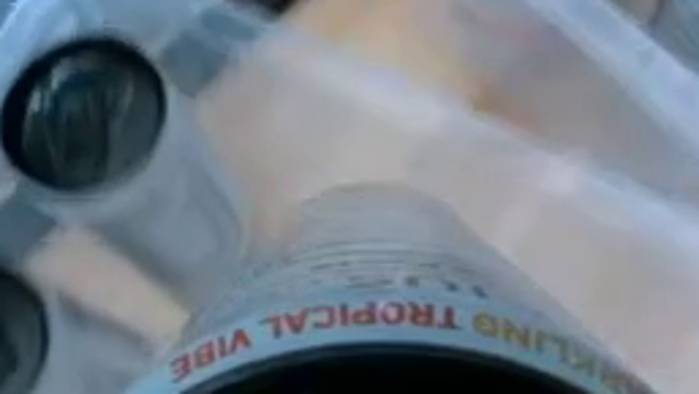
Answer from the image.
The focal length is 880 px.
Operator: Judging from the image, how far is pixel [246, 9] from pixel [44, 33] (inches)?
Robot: around 6.9 in
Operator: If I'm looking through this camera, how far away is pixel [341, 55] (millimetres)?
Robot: around 439 mm
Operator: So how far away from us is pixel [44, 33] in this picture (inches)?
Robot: around 11.1 in
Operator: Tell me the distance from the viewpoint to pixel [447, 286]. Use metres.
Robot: around 0.079 m
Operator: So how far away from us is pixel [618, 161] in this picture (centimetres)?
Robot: around 39.9 cm
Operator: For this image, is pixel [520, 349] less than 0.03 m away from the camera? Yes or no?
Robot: no
